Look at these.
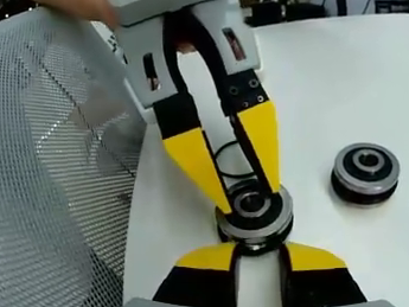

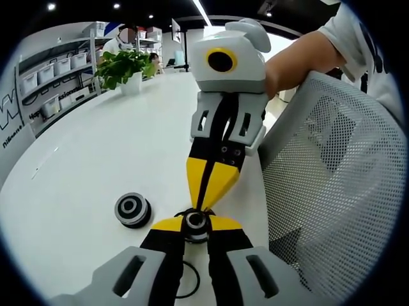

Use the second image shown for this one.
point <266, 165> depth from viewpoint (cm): 23.7
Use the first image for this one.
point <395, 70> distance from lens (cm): 23.0
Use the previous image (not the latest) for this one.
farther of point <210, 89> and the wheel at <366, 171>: point <210, 89>
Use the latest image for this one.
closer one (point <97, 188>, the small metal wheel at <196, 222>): small metal wheel at <196, 222>
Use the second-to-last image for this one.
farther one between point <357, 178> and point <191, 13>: point <191, 13>
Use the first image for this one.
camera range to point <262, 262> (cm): 12.3
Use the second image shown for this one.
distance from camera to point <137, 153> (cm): 22.9
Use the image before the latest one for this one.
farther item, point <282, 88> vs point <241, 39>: point <282, 88>
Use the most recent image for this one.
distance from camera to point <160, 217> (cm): 13.9
